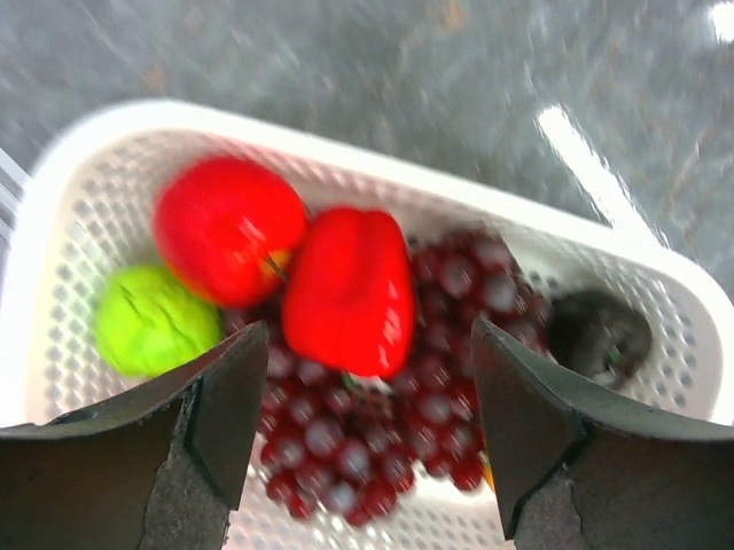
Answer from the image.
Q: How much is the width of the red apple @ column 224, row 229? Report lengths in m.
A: About 0.071 metres.
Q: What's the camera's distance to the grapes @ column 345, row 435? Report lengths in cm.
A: Around 25.6 centimetres.
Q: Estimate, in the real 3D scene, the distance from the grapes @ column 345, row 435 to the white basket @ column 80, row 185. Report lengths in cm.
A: approx 18.6 centimetres
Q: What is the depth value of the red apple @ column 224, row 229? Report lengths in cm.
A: 21.6 centimetres or so.
